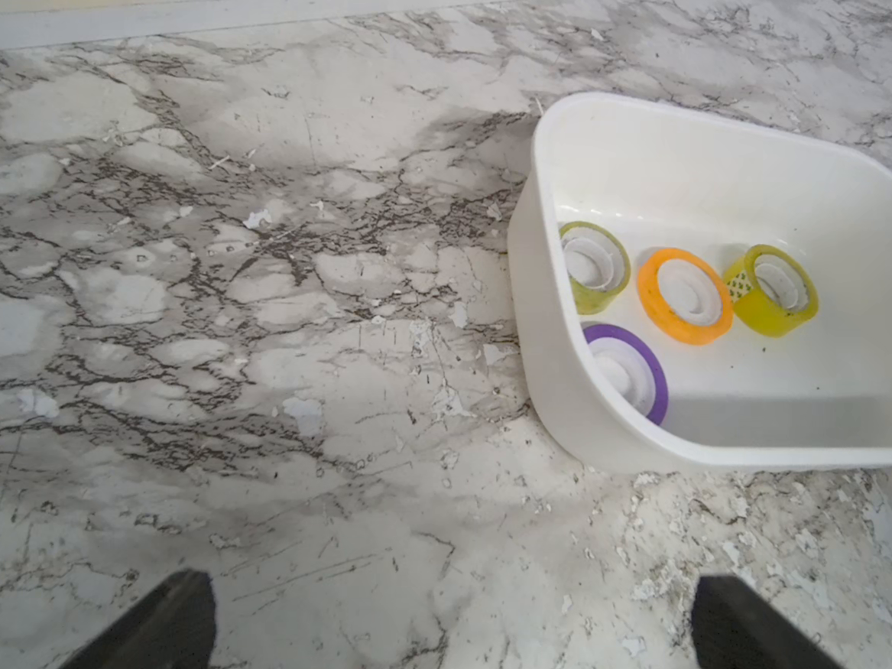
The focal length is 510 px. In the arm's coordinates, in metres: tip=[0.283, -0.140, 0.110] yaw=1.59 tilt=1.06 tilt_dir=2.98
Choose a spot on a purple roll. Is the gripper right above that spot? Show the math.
Purple roll: at (647, 361)
Spot straight below the gripper: (368, 624)
Gap right in the picture ~ 0.123 m
Gap up in the picture ~ 0.102 m
Picture right, in the arm's axes = (cos(yaw), sin(yaw)) = (cos(1.59), sin(1.59)) = (-0.019, 1.000)
Picture up, in the arm's axes = (-sin(yaw), cos(yaw)) = (-1.000, -0.019)
Move = gap right * picture right + gap up * picture up = 0.123 * (-0.019, 1.000) + 0.102 * (-1.000, -0.019) = (-0.104, 0.121) m
Goal = tip + move = (0.283, -0.140) + (-0.104, 0.121) = (0.179, -0.019) m
Length of the move = sqrt((-0.104)**2 + 0.121**2) = 0.160 m
Lined up (within 0.02 m)? 0.160 >= 0.02, so no
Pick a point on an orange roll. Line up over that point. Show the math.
Orange roll: at (656, 307)
Spot straight below the gripper: (368, 624)
Gap right in the picture ~ 0.135 m
Gap up in the picture ~ 0.131 m
Picture right, in the arm's axes = (cos(yaw), sin(yaw)) = (cos(1.59), sin(1.59)) = (-0.019, 1.000)
Picture up, in the arm's axes = (-sin(yaw), cos(yaw)) = (-1.000, -0.019)
Move = gap right * picture right + gap up * picture up = 0.135 * (-0.019, 1.000) + 0.131 * (-1.000, -0.019) = (-0.134, 0.133) m
Goal = tip + move = (0.283, -0.140) + (-0.134, 0.133) = (0.149, -0.007) m
Length of the move = sqrt((-0.134)**2 + 0.133**2) = 0.189 m
Lined up already (within 0.02 m)? 0.189 >= 0.02, so no
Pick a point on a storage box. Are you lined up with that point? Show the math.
Storage box: at (885, 332)
Spot straight below the gripper: (368, 624)
Gap right in the picture ~ 0.272 m
Gap up in the picture ~ 0.131 m
Picture right, in the arm's axes = (cos(yaw), sin(yaw)) = (cos(1.59), sin(1.59)) = (-0.019, 1.000)
Picture up, in the arm's axes = (-sin(yaw), cos(yaw)) = (-1.000, -0.019)
Move = gap right * picture right + gap up * picture up = 0.272 * (-0.019, 1.000) + 0.131 * (-1.000, -0.019) = (-0.136, 0.270) m
Goal = tip + move = (0.283, -0.140) + (-0.136, 0.270) = (0.147, 0.130) m
Length of the move = sqrt((-0.136)**2 + 0.270**2) = 0.302 m
Lined up (within 0.02 m)? 0.302 >= 0.02, so no
